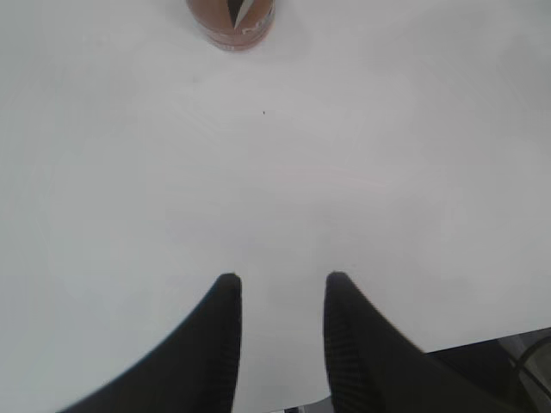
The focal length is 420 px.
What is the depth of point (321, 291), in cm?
36.3
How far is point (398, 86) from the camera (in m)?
0.341
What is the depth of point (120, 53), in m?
0.332
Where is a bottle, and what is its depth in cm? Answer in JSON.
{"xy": [234, 25], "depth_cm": 25.6}
